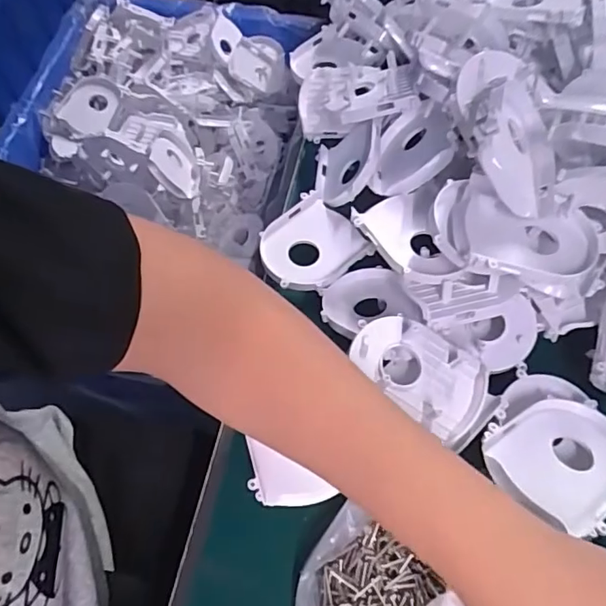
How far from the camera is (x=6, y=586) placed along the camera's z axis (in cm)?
22.0

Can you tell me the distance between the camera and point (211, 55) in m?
0.726

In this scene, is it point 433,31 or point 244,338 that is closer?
point 244,338

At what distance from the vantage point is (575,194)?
31.4 centimetres

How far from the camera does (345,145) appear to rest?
0.447 metres

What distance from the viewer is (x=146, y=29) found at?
0.704m

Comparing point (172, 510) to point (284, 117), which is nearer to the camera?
point (172, 510)

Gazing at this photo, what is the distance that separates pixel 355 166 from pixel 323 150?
0.157 ft

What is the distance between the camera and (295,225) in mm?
403

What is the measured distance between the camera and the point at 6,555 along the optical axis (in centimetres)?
22.0

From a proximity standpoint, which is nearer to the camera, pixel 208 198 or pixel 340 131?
pixel 340 131

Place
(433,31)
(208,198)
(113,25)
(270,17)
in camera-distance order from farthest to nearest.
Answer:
1. (270,17)
2. (113,25)
3. (208,198)
4. (433,31)

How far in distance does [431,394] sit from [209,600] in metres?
0.174

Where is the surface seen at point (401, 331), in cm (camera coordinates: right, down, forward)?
(6.1, 1.7, 32.0)

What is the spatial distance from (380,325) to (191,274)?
12.3 centimetres

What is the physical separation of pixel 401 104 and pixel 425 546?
30.7 centimetres

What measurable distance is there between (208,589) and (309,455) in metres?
0.115

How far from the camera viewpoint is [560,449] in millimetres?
322

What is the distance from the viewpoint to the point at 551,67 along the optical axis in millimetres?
428

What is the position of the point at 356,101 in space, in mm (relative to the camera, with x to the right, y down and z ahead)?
(43, -160, 409)

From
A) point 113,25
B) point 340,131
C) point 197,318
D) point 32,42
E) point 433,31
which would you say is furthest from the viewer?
point 32,42

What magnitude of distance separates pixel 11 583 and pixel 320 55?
471mm

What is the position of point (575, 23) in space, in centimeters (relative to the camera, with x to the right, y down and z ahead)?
(19.6, -20.1, 37.0)
